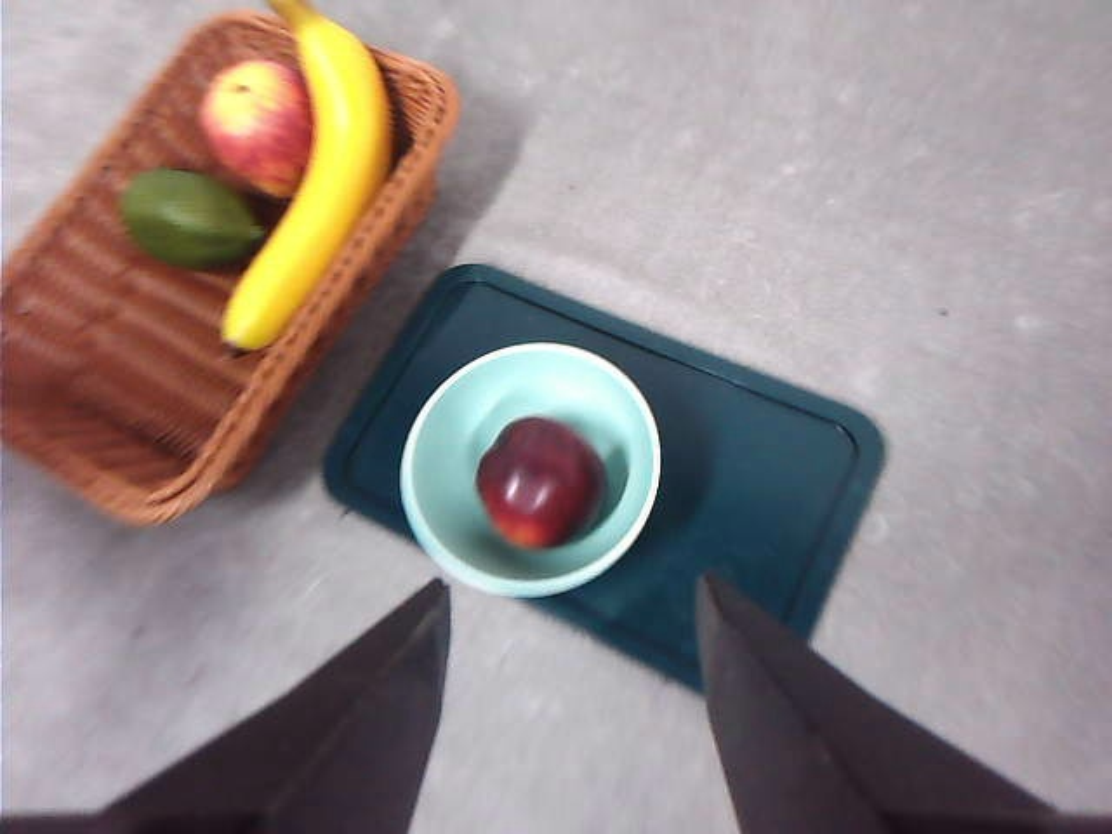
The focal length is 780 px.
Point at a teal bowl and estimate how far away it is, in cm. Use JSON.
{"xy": [565, 383], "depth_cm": 39.9}
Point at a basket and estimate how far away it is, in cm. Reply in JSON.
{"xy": [129, 400], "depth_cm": 45.8}
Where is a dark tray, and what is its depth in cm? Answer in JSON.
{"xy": [770, 468], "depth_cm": 40.1}
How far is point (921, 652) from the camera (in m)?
0.36
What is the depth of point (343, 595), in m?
0.41
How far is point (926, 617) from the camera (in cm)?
36.7
